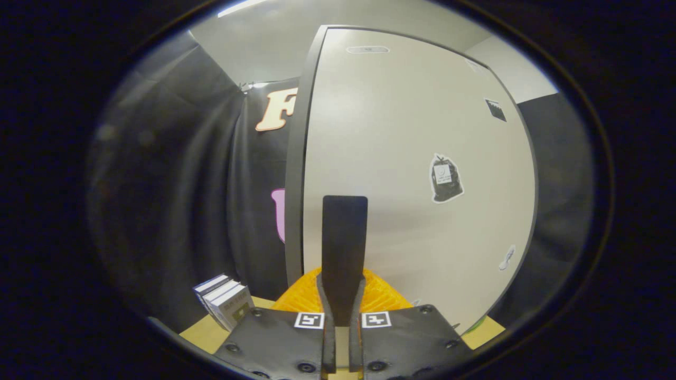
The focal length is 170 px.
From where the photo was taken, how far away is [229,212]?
2.479 ft

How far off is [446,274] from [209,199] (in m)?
0.911

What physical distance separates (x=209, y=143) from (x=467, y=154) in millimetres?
939

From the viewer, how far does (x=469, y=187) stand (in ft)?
0.493

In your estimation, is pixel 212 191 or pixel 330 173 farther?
pixel 212 191

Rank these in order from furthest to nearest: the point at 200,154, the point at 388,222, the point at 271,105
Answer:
1. the point at 271,105
2. the point at 200,154
3. the point at 388,222

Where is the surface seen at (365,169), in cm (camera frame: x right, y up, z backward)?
(2.1, 2.8, -15.4)

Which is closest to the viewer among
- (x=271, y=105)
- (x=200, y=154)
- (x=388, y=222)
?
(x=388, y=222)

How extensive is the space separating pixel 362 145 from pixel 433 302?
0.217m

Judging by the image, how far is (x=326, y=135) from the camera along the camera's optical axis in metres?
0.156

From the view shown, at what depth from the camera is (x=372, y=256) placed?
0.150 metres

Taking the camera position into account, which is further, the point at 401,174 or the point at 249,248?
the point at 249,248

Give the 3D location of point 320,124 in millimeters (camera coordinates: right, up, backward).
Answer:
(-22, 81, -156)

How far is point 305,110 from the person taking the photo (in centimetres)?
15.6

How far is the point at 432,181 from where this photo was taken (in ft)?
0.498

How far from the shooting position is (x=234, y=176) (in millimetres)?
753

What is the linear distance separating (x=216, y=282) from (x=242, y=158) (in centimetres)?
66.3

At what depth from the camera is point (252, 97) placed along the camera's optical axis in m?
0.750

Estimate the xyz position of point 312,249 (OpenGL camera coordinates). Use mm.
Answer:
(-27, -55, -150)

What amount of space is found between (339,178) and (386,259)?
0.098 m

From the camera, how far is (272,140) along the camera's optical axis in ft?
2.436

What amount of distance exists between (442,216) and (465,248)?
0.057 meters

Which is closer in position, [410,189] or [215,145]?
[410,189]
